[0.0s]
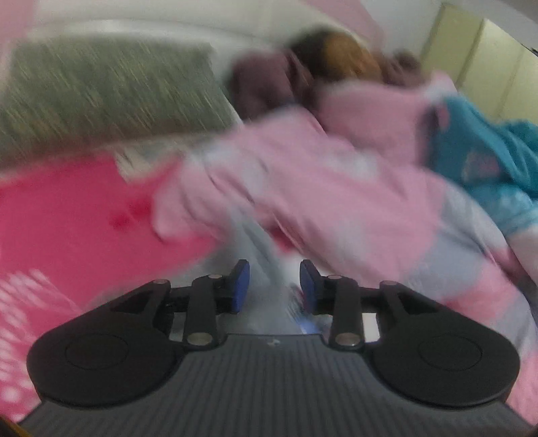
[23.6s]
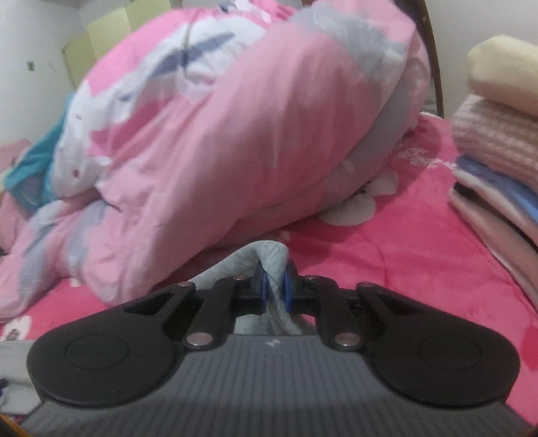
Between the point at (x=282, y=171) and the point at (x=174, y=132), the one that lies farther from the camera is the point at (x=174, y=132).
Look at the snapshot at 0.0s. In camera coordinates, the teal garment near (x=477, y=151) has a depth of 39.3 cm.
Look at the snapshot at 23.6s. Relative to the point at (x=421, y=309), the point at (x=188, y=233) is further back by 18.0 cm.
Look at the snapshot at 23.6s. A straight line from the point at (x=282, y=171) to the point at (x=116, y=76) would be 44.6 cm long.
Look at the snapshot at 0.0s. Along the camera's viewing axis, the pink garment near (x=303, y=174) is 37.8 cm out.
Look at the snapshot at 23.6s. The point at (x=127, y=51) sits 40.8 cm from the camera.
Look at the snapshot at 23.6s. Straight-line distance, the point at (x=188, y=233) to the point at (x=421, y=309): 22.5 cm.
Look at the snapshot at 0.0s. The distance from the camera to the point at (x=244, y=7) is 58.1 cm.
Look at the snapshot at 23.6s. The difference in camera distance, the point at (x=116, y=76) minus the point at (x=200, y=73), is 5.5 cm.
